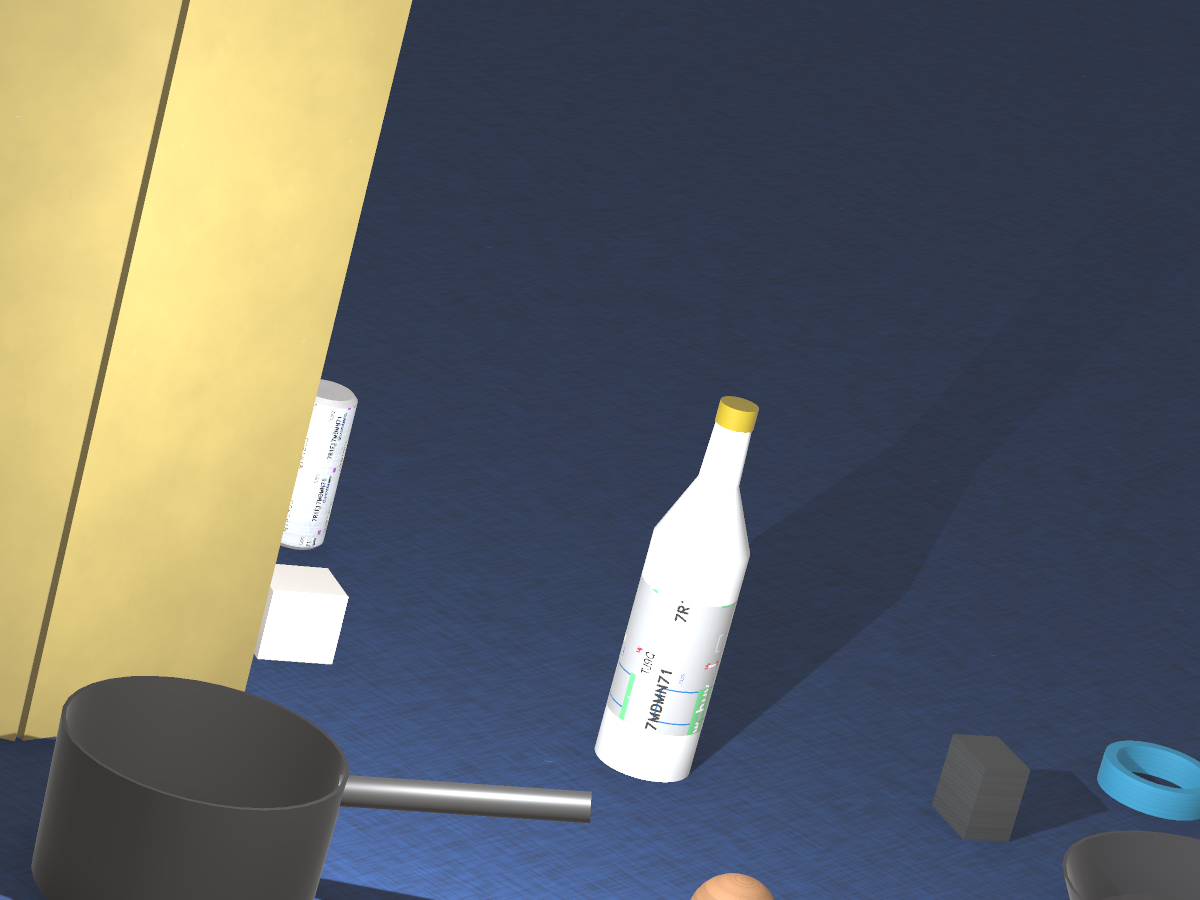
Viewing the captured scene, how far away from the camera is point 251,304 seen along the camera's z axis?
3.422 metres

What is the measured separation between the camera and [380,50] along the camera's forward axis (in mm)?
3403

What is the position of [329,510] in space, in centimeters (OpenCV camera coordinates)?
(-22.3, 5.0, 392.6)

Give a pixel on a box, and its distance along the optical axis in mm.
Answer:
(301, 616), 3691 mm

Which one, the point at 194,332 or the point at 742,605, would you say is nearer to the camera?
the point at 194,332

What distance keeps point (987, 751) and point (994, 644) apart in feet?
1.339

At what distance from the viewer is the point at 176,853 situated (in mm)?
3167

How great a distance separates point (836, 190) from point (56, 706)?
202.1 centimetres

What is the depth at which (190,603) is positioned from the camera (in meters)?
3.508

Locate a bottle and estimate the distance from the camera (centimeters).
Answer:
(682, 614), 361.4 centimeters

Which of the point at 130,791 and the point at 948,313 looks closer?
the point at 130,791

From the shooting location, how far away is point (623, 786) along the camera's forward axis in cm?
364.0

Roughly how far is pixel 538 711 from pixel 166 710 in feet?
1.548

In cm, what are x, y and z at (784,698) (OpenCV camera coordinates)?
(15.0, 20.2, 388.5)

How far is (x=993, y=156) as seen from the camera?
220.85 inches

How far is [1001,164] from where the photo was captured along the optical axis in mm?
5585

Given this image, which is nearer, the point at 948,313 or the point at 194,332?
the point at 194,332

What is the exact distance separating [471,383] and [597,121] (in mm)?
977

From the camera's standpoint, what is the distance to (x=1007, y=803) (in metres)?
3.707
